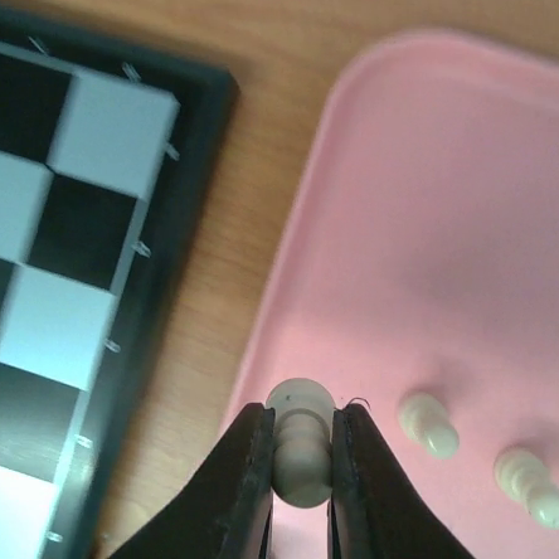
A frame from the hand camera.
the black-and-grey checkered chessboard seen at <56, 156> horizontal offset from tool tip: Left 8.0 centimetres
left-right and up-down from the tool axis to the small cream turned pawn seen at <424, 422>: Right 3.5 centimetres, then down 3.7 centimetres
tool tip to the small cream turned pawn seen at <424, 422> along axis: 4.1 centimetres
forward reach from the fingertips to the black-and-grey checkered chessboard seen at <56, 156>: 8.0 centimetres
